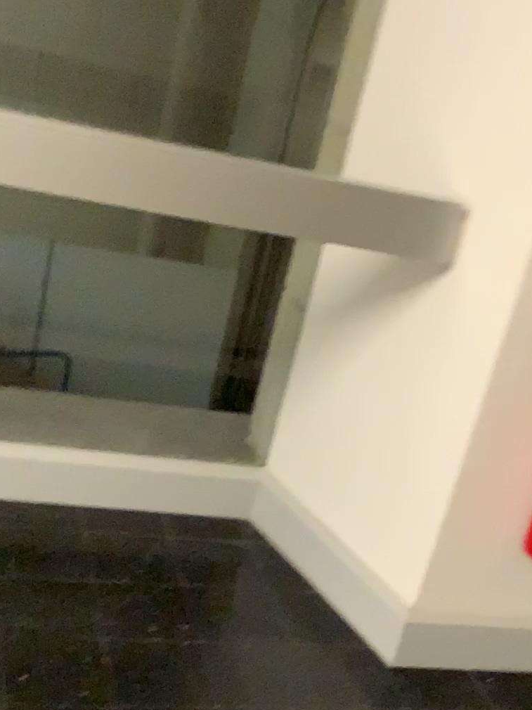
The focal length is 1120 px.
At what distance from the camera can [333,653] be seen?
236 cm

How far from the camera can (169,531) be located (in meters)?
2.65

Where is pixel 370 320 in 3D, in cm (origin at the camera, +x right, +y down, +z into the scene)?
(23, -7, 245)

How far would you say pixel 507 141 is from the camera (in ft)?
6.95

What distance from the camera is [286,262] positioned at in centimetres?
267

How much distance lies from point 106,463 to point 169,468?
0.50ft

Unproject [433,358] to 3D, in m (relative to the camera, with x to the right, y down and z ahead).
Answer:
(0.34, 0.01, 2.29)

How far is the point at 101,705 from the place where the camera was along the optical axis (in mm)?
2026

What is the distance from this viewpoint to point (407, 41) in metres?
2.34

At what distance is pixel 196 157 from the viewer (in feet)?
6.71

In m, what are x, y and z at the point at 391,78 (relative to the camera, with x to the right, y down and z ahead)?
(0.27, -0.58, 2.38)

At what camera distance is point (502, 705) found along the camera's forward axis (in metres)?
2.30

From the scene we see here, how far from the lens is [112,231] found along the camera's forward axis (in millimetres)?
2516

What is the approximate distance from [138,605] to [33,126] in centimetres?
101
